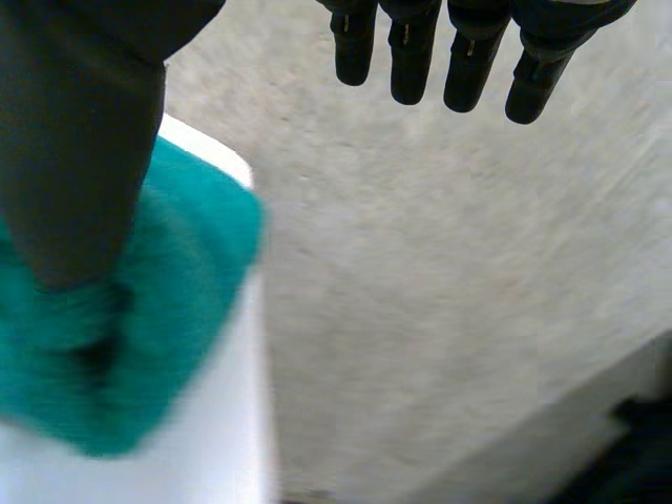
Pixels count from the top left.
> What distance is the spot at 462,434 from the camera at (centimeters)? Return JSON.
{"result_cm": 95.4}
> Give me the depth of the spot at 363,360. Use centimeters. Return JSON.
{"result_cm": 77.1}
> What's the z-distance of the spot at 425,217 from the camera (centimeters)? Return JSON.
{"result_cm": 63.7}
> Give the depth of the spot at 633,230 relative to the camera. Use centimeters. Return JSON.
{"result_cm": 73.1}
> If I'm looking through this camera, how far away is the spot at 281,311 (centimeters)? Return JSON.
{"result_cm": 67.7}
